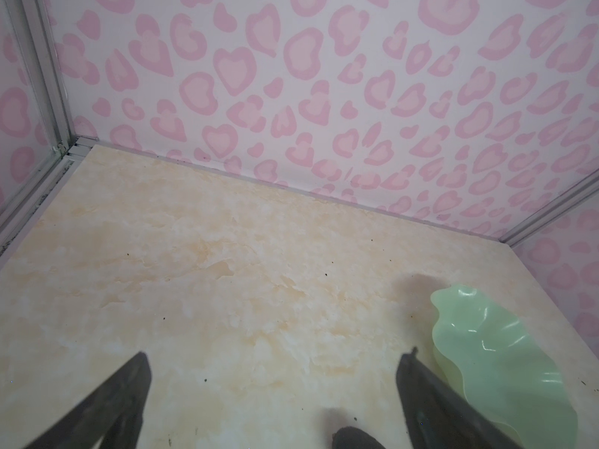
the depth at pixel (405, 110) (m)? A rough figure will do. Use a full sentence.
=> In this image, the depth of pixel (405, 110) is roughly 0.53 metres.
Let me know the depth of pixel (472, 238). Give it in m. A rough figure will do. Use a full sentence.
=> Relative to the camera, pixel (472, 238) sits at a depth of 0.77 metres.
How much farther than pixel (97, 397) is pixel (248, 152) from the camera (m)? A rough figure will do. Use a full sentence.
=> The offset in depth of pixel (248, 152) relative to pixel (97, 397) is 0.48 metres.
